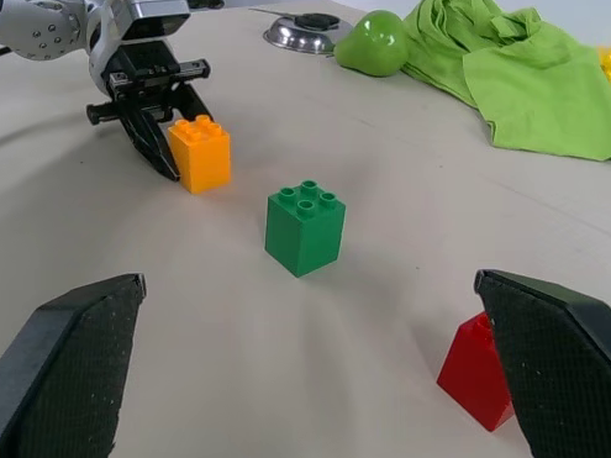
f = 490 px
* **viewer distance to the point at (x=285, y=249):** 275 millimetres
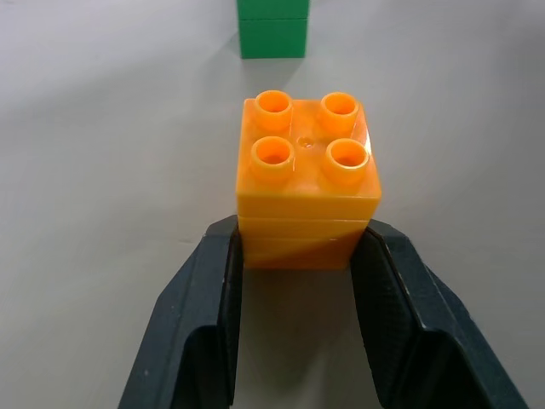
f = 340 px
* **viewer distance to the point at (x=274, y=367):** 86 millimetres
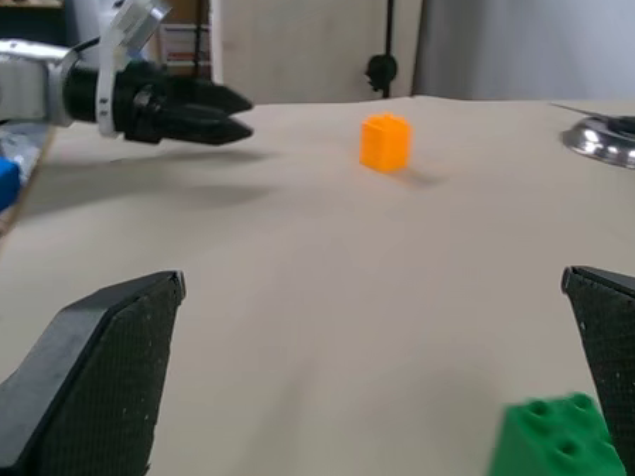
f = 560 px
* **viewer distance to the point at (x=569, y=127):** 657 millimetres
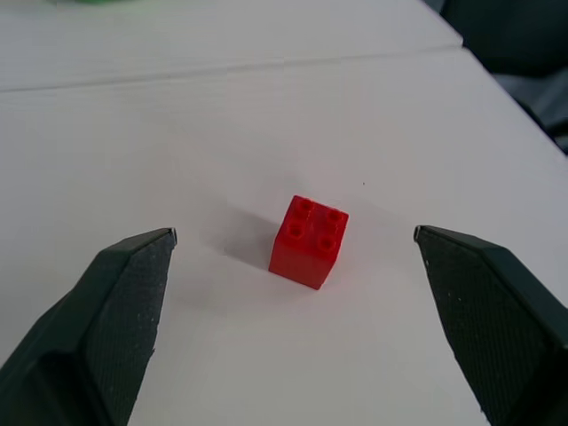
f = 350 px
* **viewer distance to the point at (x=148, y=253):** 83 millimetres
